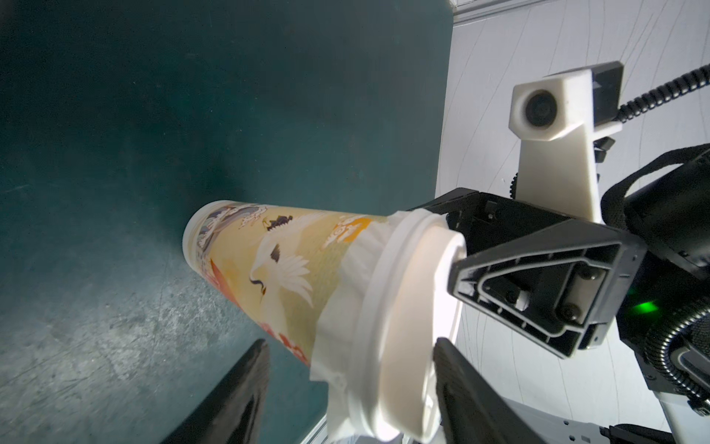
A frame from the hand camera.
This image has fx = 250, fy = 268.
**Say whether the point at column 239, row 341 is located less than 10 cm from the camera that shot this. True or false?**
false

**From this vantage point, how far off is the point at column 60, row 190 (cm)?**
13 cm

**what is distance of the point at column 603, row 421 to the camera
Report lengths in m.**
0.55 m

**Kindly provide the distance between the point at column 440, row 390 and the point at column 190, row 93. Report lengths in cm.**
21 cm

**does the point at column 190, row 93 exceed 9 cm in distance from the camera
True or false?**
true

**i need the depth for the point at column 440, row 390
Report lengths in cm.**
9 cm

